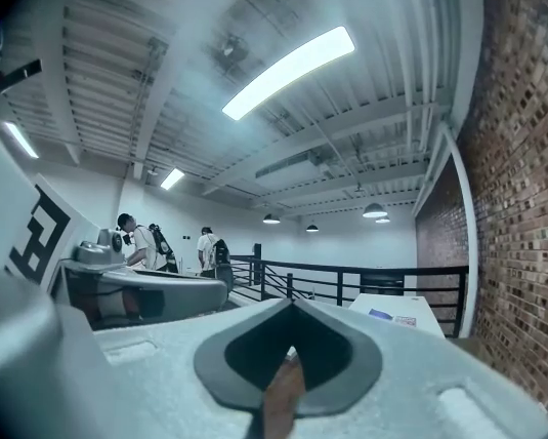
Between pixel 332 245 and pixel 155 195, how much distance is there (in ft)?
21.902

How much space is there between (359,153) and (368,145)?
231 mm

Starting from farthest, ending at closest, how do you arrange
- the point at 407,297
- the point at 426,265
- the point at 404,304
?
1. the point at 426,265
2. the point at 407,297
3. the point at 404,304

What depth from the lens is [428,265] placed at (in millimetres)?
2828

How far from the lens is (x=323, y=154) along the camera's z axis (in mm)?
2675

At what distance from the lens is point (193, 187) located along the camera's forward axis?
440.2cm

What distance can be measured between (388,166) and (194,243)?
17.985 ft

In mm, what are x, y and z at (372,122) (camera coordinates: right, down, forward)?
(1150, -1186, 1471)

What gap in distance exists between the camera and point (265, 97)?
3.595ft

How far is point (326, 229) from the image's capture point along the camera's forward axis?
22.163ft

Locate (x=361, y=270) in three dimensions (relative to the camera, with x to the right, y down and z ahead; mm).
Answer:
(1017, 605, 1607)

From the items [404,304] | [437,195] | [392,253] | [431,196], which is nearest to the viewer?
[404,304]

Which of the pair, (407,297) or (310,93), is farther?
(310,93)

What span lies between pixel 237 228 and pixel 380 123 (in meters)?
5.008

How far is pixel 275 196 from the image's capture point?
5.045 meters

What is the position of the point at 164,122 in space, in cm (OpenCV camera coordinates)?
(-177.0, -151.4, 201.4)

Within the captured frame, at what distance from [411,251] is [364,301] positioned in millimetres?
5822

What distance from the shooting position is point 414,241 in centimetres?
457.9

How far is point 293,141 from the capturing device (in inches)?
89.06

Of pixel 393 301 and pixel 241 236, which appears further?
pixel 241 236

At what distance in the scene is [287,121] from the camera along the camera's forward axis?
2.077 meters

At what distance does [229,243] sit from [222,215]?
0.959 metres

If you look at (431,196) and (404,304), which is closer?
(404,304)
